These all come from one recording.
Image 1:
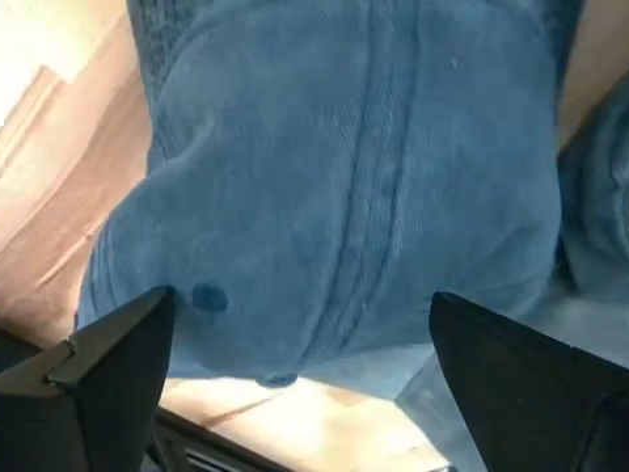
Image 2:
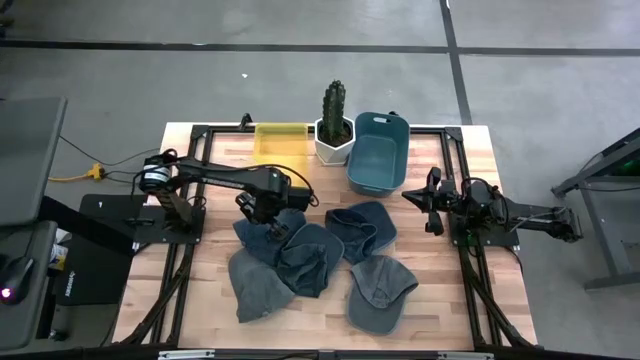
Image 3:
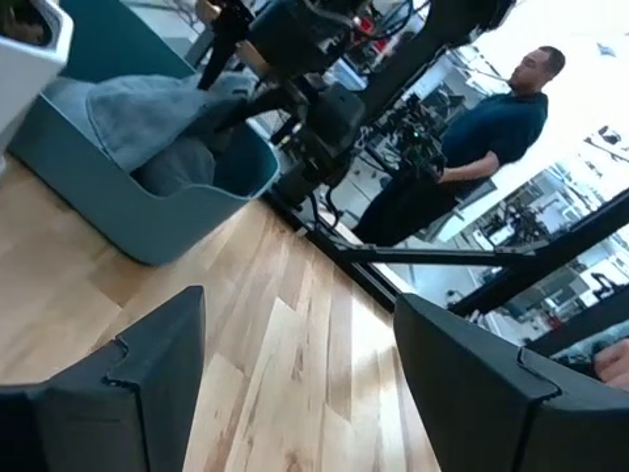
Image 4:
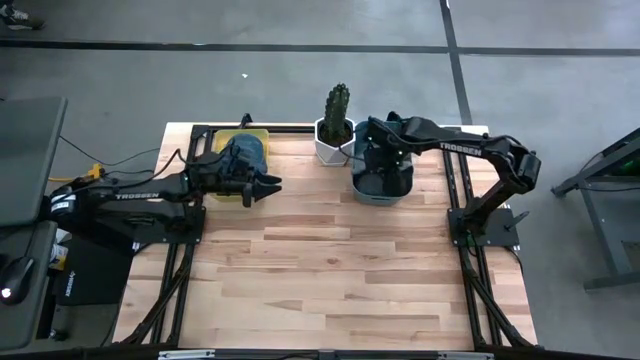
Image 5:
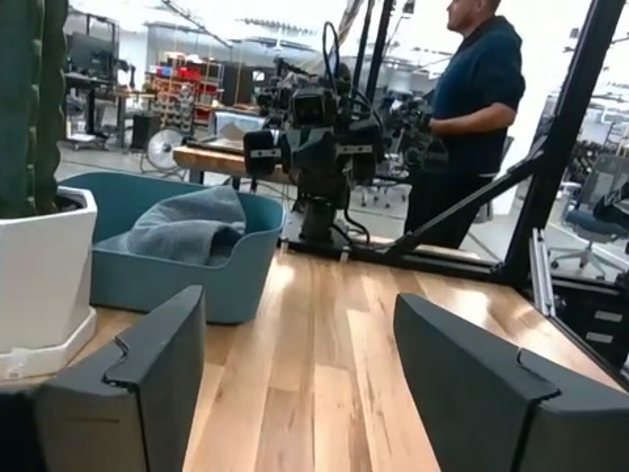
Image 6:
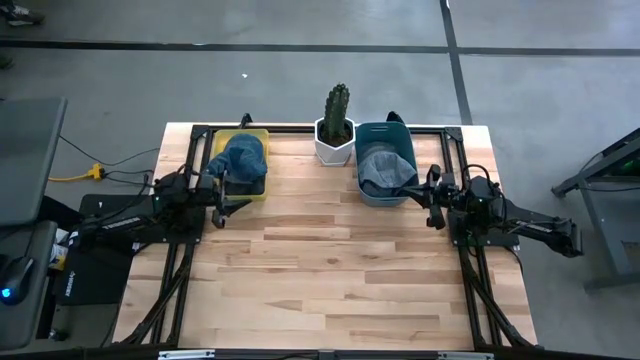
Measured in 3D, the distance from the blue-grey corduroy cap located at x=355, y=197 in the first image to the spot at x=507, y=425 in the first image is 2.2 inches.
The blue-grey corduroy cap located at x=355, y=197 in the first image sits 3.9 inches from the camera.
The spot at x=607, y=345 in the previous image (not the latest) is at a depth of 31.8 inches.
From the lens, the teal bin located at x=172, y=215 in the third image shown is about 14.0 inches away.
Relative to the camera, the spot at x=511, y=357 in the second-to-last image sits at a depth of 3.0 inches.
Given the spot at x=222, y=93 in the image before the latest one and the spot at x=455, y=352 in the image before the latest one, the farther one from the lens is the spot at x=222, y=93 in the image before the latest one.
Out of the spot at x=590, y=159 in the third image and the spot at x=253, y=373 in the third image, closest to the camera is the spot at x=253, y=373 in the third image.
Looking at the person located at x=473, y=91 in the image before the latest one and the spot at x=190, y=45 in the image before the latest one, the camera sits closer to the person located at x=473, y=91 in the image before the latest one.
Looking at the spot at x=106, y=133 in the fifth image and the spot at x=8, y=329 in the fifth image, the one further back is the spot at x=106, y=133 in the fifth image.
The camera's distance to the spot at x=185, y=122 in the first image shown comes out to 4.4 inches.
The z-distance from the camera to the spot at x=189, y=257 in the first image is 4.1 inches.
